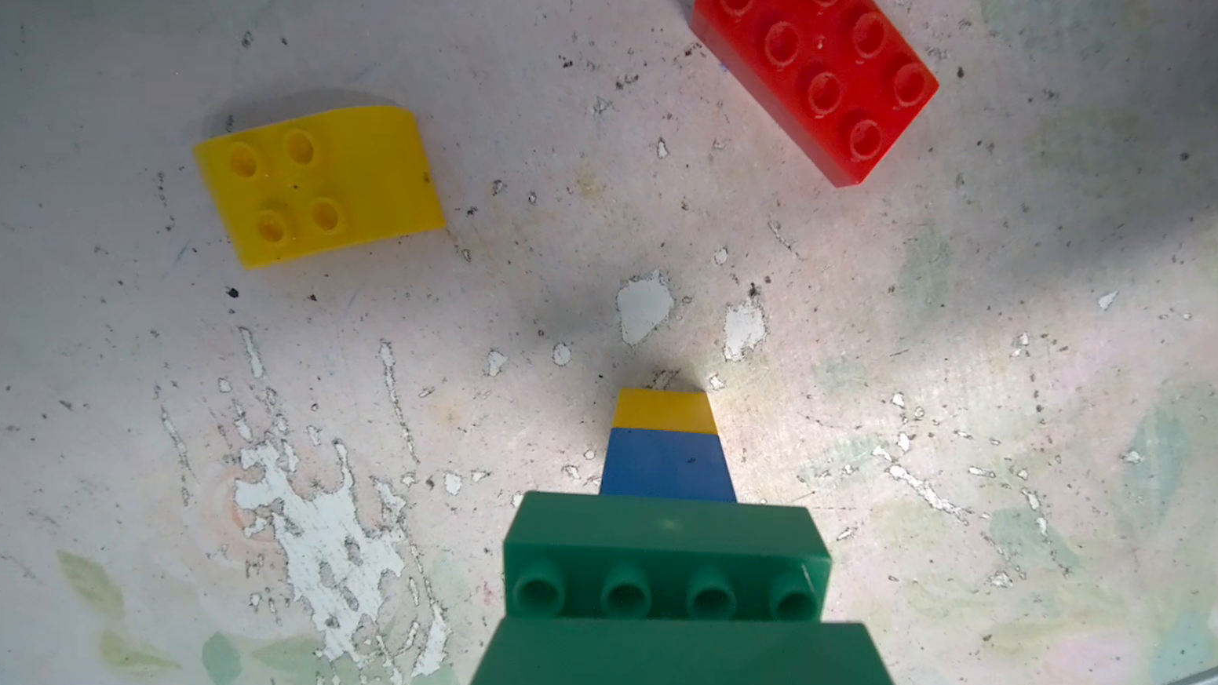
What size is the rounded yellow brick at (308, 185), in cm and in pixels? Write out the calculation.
Actual span: about 5.9 cm
Endpoints: (216, 206), (427, 160)
Apparent span = sqrt((427 - 216)^2 + (206 - 160)^2) = 216 px
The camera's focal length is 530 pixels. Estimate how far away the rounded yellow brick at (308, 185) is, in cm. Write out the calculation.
Distance = focal length * actual span / apparent span = 530 * 5.9 / 216 = 14.5 cm
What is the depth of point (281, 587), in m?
0.209
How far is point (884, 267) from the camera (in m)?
0.178
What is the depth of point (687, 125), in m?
0.162
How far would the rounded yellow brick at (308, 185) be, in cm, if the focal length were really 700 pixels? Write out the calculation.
Distance = focal length * actual span / apparent span = 700 * 5.9 / 216 = 19.1 cm
